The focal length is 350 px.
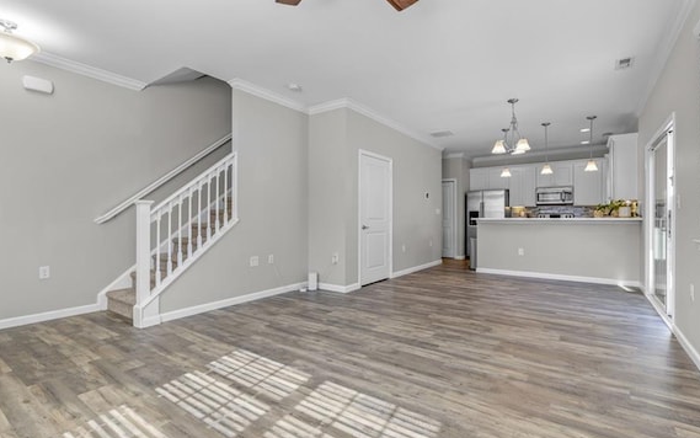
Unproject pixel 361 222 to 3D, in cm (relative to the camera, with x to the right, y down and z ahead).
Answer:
(17, 4, 516)

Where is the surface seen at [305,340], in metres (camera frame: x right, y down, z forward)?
(-0.37, 1.02, 2.95)

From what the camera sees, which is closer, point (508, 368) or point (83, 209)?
point (508, 368)

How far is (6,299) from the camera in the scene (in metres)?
3.27

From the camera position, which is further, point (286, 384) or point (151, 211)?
point (151, 211)

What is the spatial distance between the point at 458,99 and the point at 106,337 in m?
4.76

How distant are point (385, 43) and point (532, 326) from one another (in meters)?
2.97

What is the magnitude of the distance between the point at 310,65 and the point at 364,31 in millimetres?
883

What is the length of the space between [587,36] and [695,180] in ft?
5.01

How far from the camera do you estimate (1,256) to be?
10.6 feet

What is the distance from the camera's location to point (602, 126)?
20.0 feet

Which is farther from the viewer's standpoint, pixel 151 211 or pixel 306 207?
pixel 306 207

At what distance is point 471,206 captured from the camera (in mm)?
8692

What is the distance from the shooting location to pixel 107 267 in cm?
396

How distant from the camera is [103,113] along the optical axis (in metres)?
3.91

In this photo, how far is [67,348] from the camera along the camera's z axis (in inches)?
108

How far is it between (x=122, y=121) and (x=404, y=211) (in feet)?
14.3

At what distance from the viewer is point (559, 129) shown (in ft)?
20.8

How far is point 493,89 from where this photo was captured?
14.3 ft

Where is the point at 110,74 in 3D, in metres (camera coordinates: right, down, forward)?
(-2.66, -1.61, 3.88)

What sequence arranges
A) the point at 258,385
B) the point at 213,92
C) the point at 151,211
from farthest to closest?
the point at 213,92 → the point at 151,211 → the point at 258,385

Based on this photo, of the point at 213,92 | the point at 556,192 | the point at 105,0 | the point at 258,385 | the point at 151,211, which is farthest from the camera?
the point at 556,192

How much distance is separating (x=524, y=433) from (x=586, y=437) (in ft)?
0.89
